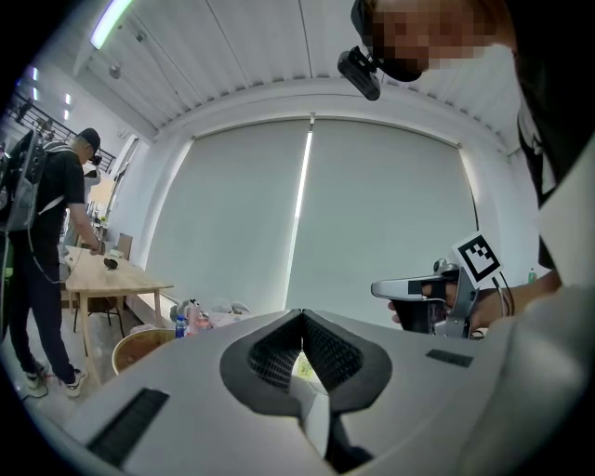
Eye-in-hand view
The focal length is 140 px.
- true distance the spot at pixel 359,197 to the spot at pixel 266,116 (mm): 1326
- the spot at pixel 187,135 distance from lens (mm): 1384
- closer to viewer the spot at pixel 266,116 vs the spot at pixel 355,312: spot at pixel 355,312
